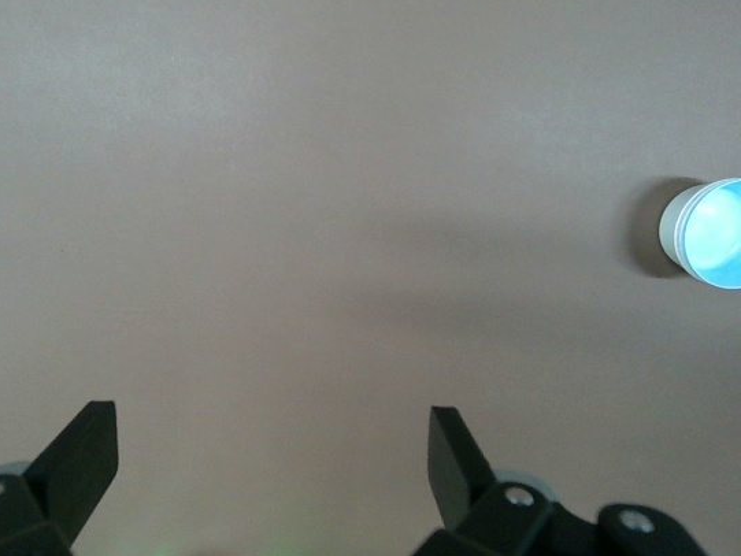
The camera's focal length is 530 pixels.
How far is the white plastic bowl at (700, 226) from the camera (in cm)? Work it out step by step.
True size: about 10.4 cm
Edges: (699, 185), (699, 280)
Size in the image = 280 - 185 = 95 px
Depth = focal length * true size / size in the image = 530 * 10.4 / 95 = 58.0 cm
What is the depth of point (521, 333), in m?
0.639
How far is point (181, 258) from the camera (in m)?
0.621
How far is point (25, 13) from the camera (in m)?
0.577
